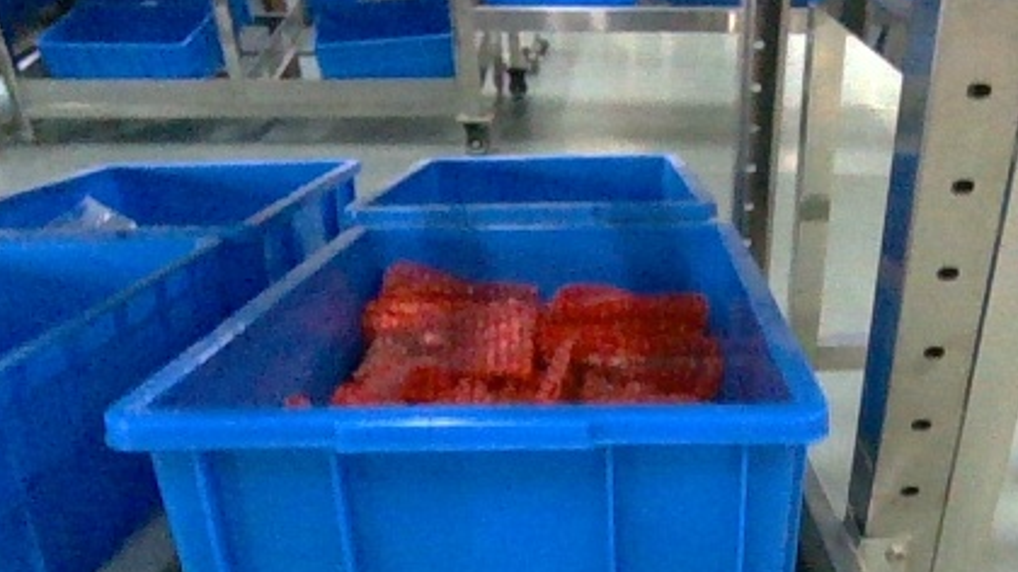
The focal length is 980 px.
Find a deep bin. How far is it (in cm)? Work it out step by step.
Location: (495, 539)
Endpoints: (117, 447), (805, 447)
Size in the image = 805 − 117 = 688 px
Actual size ≈ 32.9 cm
Depth = focal length × actual size / size in the image = 980 × 32.9 / 688 = 46.9 cm
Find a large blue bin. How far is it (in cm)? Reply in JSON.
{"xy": [275, 212], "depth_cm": 96.5}
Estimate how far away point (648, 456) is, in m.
0.473
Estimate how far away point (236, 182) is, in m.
1.287
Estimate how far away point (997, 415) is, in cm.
62.5
